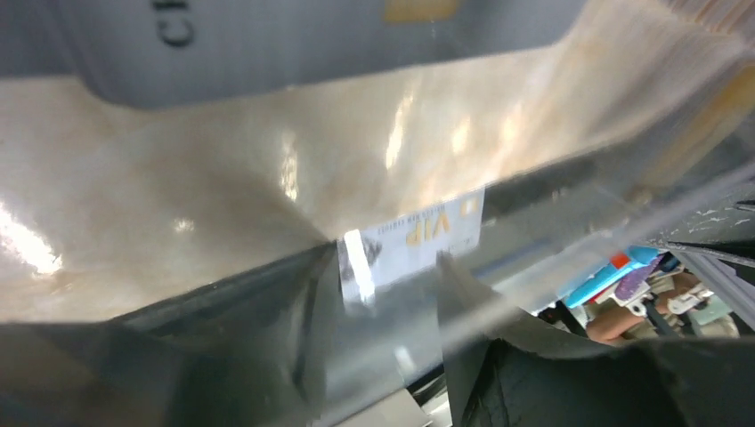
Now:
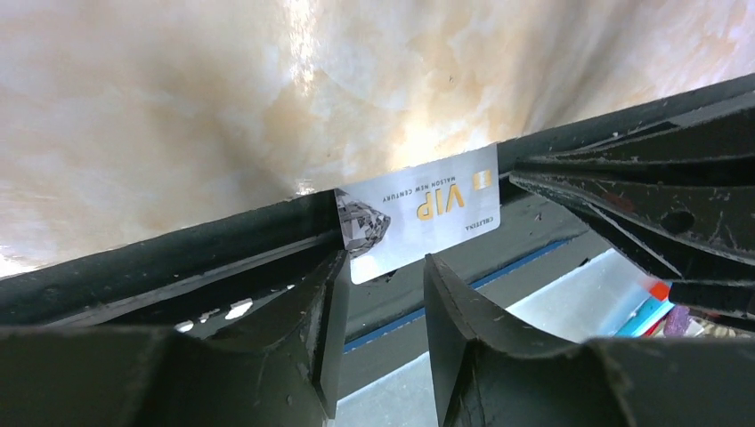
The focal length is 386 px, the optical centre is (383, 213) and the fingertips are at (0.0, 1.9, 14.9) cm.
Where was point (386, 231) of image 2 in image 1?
[377, 257]
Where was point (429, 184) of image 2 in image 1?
[420, 215]
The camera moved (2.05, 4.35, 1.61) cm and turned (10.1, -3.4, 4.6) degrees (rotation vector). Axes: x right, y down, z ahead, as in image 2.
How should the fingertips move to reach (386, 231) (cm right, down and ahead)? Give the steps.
In image 1: (377, 257)
Lens distortion: small
With the camera's turn undone = (377, 257) rotated by (-10.1, 3.4, -4.6) degrees = (407, 328)
Parallax in y = 328 - 231 = 97 px
Pixels from centre = 328 - 213 = 115 px
Depth = (focal length * move down - pixels from centre * move ahead) / parallax = (386 * 4.35 - 115 * 1.61) / 97 = (1679.1 - 185.15) / 97 = 1493.95 / 97 = 15.4 cm
Right of the camera = (x - centre x) * depth / focal length = (386 - 383) * 15.4 / 386 = 0.1 cm
Down from the camera = (y - centre y) * depth / focal length = (231 - 213) * 15.4 / 386 = 0.7 cm
From the fingertips = (right, down, depth) - fingertips = (0.1, 0.7, 15.4) - (0.0, 1.9, 14.9) = (0.1, -1.2, 0.5) cm
If I closed now, would that point be between the fingertips? maybe
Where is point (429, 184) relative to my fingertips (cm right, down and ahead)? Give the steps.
In image 1: (420, 215)
Lens distortion: small
With the camera's turn undone = (420, 215) rotated by (-10.1, 3.4, -4.6) degrees = (447, 280)
Parallax in y = 280 - 184 = 96 px
Pixels from centre = 280 - 213 = 67 px
Depth = (focal length * move down - pixels from centre * move ahead) / parallax = (386 * 4.35 - 67 * 1.61) / 96 = (1679.1 - 107.87) / 96 = 1571.23 / 96 = 16.4 cm
Right of the camera = (x - centre x) * depth / focal length = (429 - 383) * 16.4 / 386 = 2.0 cm
Down from the camera = (y - centre y) * depth / focal length = (184 - 213) * 16.4 / 386 = -1.2 cm
From the fingertips = (right, down, depth) - fingertips = (2.0, -1.2, 16.4) - (0.0, 1.9, 14.9) = (2.0, -3.1, 1.5) cm
If I closed now, would that point be between the fingertips? no
